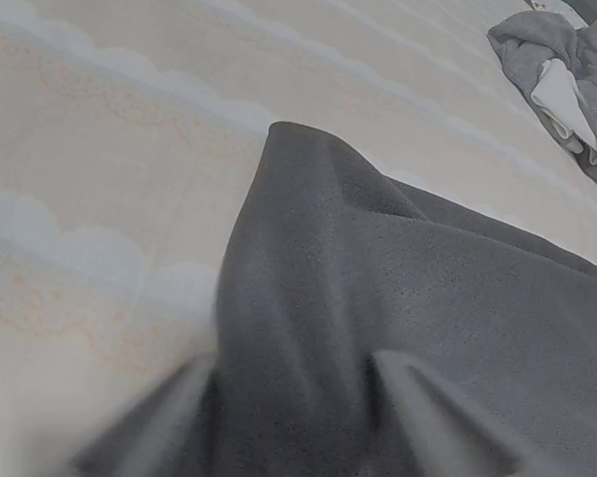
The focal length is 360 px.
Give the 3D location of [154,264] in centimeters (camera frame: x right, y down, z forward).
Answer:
(-4.2, 0.8, 10.1)

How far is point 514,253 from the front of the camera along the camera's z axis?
0.183m

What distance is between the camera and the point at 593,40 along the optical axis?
1.062 feet

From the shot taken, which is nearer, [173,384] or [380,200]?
[173,384]

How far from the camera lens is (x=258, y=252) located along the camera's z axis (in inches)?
4.64

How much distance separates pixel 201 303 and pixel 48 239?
0.157ft

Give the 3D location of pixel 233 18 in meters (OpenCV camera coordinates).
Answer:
(-0.035, -0.116, 0.164)

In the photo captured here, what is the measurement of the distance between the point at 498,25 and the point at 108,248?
0.502m

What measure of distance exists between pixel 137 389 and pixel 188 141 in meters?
0.083

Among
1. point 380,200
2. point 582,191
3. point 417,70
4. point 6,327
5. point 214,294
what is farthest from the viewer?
point 582,191

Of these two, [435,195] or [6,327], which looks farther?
[435,195]

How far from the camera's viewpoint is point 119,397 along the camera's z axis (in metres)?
0.083

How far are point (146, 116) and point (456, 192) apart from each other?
0.160 m

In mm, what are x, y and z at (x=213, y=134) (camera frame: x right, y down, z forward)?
(-33, -39, 129)

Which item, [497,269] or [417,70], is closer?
[497,269]

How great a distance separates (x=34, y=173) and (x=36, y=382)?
6.0 cm

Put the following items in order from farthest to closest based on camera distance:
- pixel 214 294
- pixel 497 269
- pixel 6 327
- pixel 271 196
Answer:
pixel 497 269 → pixel 271 196 → pixel 214 294 → pixel 6 327

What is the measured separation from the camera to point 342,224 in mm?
135

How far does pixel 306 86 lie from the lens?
167 millimetres

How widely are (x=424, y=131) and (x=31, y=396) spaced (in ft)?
0.702

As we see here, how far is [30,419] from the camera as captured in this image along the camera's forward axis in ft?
0.232

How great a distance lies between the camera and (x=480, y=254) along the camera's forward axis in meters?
0.168

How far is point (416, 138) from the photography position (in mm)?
192
